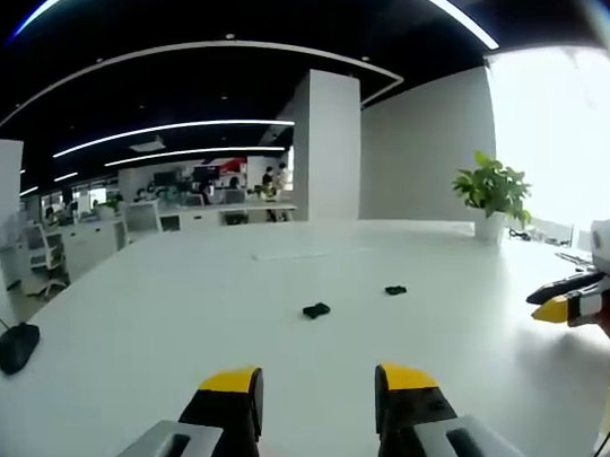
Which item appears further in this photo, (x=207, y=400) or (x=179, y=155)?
(x=179, y=155)

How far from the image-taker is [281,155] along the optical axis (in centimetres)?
531.4

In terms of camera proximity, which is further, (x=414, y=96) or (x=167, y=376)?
(x=414, y=96)

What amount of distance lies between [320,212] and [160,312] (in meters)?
2.510

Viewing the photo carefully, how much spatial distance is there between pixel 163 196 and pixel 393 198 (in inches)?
176.21

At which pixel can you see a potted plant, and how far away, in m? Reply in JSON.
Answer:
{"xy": [493, 190], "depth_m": 0.670}

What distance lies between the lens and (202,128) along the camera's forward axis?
180.42 inches

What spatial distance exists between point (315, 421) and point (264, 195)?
4983mm

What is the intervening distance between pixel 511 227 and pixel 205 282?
149.7 centimetres

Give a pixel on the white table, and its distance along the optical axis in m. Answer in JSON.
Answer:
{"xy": [165, 314], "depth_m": 0.255}

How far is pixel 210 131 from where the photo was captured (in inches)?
193.75

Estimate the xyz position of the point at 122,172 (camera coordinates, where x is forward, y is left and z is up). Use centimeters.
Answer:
(460.4, 458.2, 158.2)

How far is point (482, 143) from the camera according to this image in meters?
1.751

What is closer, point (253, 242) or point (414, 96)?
point (253, 242)

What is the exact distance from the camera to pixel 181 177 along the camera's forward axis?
185.63 inches

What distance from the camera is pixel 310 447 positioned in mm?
98

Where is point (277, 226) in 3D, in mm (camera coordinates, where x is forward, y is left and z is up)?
(957, 111, 10)

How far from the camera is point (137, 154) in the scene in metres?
4.565

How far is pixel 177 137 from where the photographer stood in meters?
4.677
